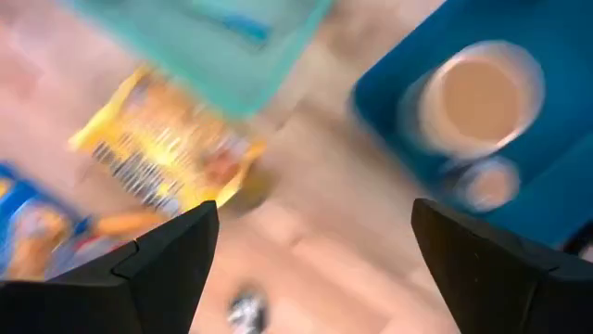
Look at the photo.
**Question:** Which lies at the greater depth: the point at 67,291 or the point at 39,169?
**Answer:** the point at 39,169

**Question:** How far is the point at 218,191 to the point at 177,30?
**Answer:** 6.3 inches

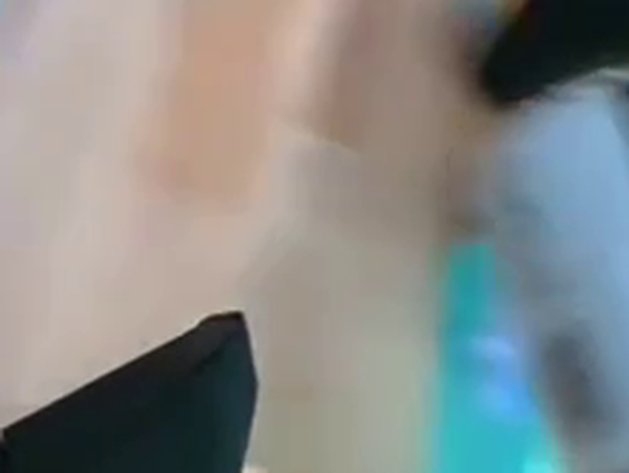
**Question:** Which lies at the greater depth: the point at 436,240 or the point at 536,260?
**Answer:** the point at 436,240

**Question:** How far is the point at 453,334 to the point at 542,58?
**Answer:** 8.0 inches

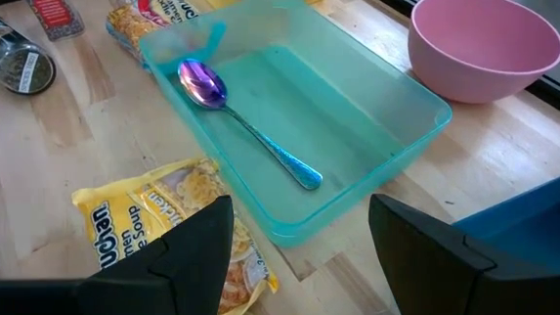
**Question:** Which lies at the greater depth: the point at 204,146 or the point at 194,305?
**Answer:** the point at 204,146

**Question:** How far is the point at 386,167 to the point at 240,86?
**Answer:** 8.0 inches

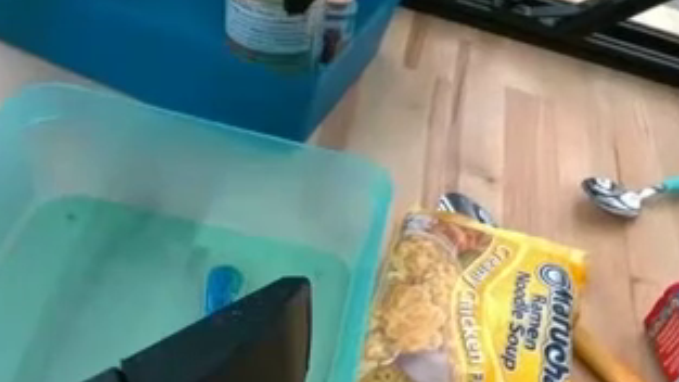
**Question:** Which lies at the greater depth: the point at 671,120 or the point at 265,118?
**Answer:** the point at 671,120

**Question:** How far is the point at 428,87 to the point at 591,352?
**Answer:** 10.1 inches

